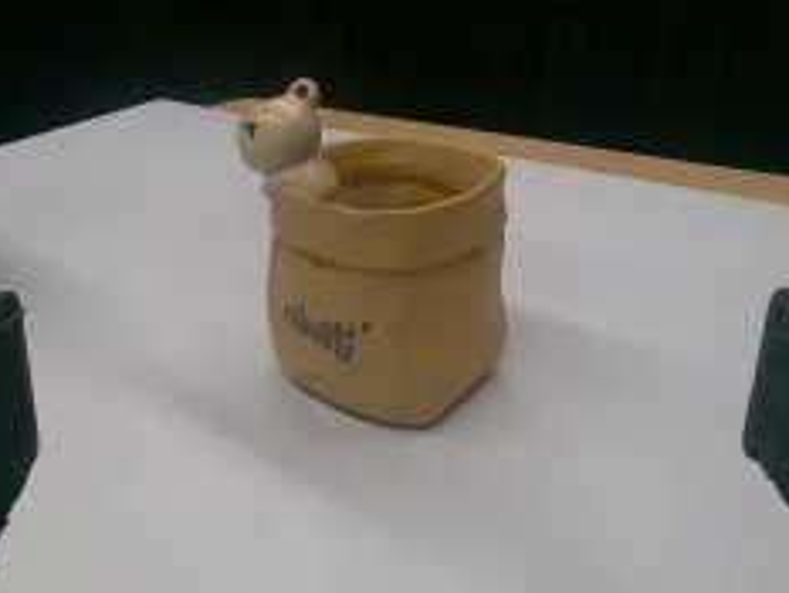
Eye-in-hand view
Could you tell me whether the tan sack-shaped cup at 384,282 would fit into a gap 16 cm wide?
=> Yes
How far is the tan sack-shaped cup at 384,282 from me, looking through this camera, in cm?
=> 22.1 cm
